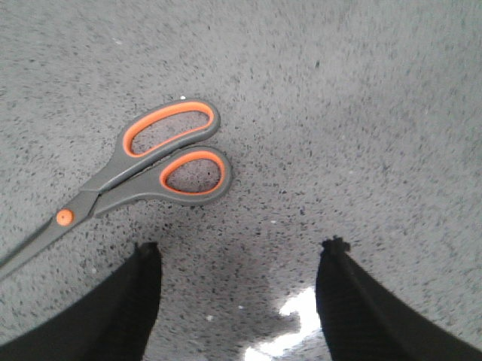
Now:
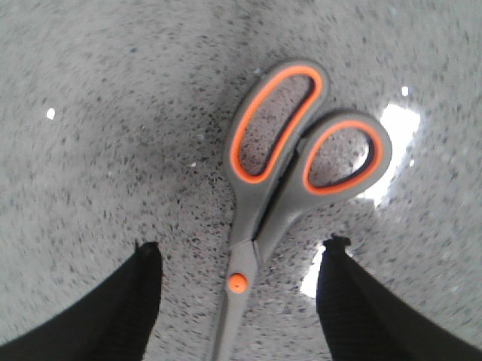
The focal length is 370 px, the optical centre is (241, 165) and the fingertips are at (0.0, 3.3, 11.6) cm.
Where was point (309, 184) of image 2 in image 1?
[164, 179]
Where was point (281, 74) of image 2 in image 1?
[193, 105]
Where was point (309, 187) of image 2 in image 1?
[162, 181]
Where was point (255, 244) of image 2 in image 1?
[98, 199]
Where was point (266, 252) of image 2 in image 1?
[100, 208]
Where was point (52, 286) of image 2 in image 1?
out of view
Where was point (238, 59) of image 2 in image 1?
[176, 85]
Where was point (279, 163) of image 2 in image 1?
[154, 153]
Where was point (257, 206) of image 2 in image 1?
[119, 171]
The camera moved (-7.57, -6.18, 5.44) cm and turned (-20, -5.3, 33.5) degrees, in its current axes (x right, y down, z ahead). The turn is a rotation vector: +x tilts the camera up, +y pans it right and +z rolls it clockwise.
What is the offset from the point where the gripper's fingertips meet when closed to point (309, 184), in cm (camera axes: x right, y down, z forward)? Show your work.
Same point in image 1: (164, 179)
Lens distortion: small
With the camera's turn undone = (164, 179) rotated by (20, 5.3, -33.5) degrees = (179, 86)
Disparity in x = 179 - 309 = -130 px
Pixels from centre = 179 - 241 = -62 px
Depth = (focal length * move right - pixels from centre * move ahead) / disparity = (370 * (-7.57) - (-62) * 5.44) / (-130) = (-2800.9 - (-337.28)) / (-130) = -2463.62 / (-130) = 19.0 cm
Right of the camera = (x - centre x) * depth / focal length = (309 - 241) * 19.0 / 370 = 3.5 cm
Down from the camera = (y - centre y) * depth / focal length = (184 - 165) * 19.0 / 370 = 1.0 cm
From the fingertips = (right, down, depth) - fingertips = (3.5, 1.0, 19.0) - (0.0, 3.3, 11.6) = (3.5, -2.3, 7.4) cm
Between the fingers? no
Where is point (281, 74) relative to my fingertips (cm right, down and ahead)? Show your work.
Same point in image 1: (193, 105)
Lens distortion: small
With the camera's turn undone = (193, 105) rotated by (20, 5.3, -33.5) degrees = (156, 0)
Disparity in x = 156 - 281 = -125 px
Pixels from centre = 156 - 241 = -85 px
Depth = (focal length * move right - pixels from centre * move ahead) / disparity = (370 * (-7.57) - (-85) * 5.44) / (-125) = (-2800.9 - (-462.4)) / (-125) = -2338.5 / (-125) = 18.7 cm
Right of the camera = (x - centre x) * depth / focal length = (281 - 241) * 18.7 / 370 = 2.0 cm
Down from the camera = (y - centre y) * depth / focal length = (74 - 165) * 18.7 / 370 = -4.6 cm
From the fingertips = (right, down, depth) - fingertips = (2.0, -4.6, 18.7) - (0.0, 3.3, 11.6) = (2.0, -7.9, 7.1) cm
Between the fingers? no
